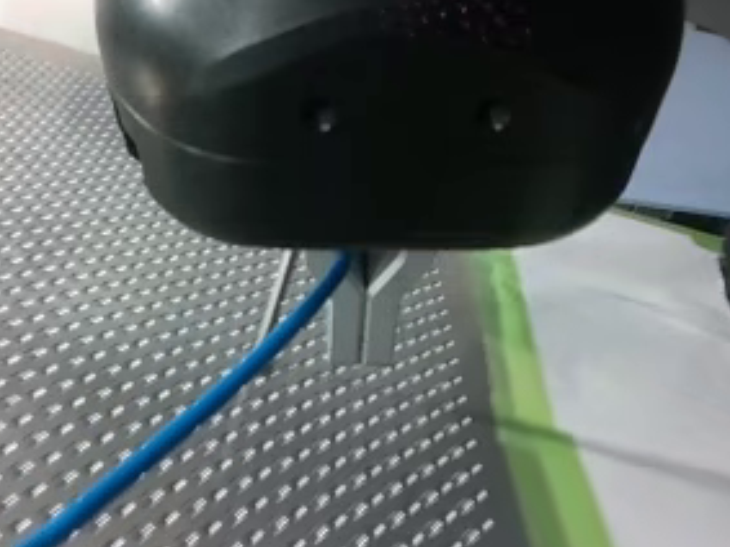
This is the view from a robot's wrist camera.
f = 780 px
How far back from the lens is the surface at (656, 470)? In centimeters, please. The camera is 50.0cm from the surface at (656, 470).
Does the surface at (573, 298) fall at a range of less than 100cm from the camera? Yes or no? Yes
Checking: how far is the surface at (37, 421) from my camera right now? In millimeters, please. It's roughly 369mm from the lens.
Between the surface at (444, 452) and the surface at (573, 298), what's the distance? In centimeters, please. It's about 27.8cm.
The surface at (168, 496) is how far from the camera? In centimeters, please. The surface at (168, 496) sits about 35.6cm away.
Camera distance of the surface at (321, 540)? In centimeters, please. About 36.4cm from the camera.
